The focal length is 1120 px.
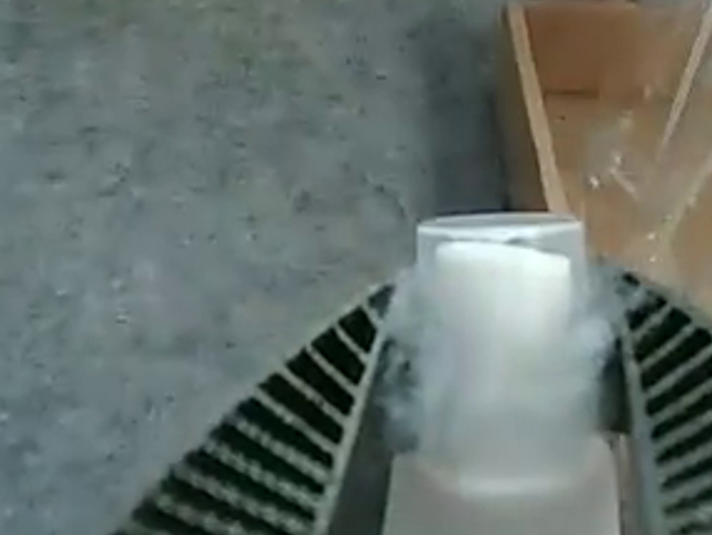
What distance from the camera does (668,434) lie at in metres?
0.10

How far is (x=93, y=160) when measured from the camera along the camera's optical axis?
1.090 feet

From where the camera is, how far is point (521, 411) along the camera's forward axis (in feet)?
0.39

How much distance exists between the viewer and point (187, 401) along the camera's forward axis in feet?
0.96

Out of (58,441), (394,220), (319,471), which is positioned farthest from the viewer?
(394,220)

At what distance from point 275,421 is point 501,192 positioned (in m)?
0.23

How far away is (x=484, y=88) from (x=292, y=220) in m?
0.08

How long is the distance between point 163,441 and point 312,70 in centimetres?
13.0

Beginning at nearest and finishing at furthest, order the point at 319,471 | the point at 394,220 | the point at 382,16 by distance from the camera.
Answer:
the point at 319,471, the point at 394,220, the point at 382,16

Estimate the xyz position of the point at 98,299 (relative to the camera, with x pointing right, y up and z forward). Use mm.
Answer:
(-67, -8, 308)

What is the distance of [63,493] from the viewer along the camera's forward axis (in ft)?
0.92

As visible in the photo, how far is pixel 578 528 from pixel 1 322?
0.695 ft

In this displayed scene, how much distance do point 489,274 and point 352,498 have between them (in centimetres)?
2.7

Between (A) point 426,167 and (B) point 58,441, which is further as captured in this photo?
(A) point 426,167

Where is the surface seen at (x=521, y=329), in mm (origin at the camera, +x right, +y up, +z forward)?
(17, -7, 118)

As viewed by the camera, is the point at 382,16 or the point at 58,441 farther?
the point at 382,16

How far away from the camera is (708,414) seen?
0.10 meters

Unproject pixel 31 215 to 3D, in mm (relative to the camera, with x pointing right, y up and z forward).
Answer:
(-88, 15, 321)

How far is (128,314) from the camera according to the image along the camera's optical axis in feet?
1.00

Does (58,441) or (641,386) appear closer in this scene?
(641,386)

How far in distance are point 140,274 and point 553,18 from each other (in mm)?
144

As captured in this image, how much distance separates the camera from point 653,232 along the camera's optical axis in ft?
1.08

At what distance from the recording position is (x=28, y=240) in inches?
12.45
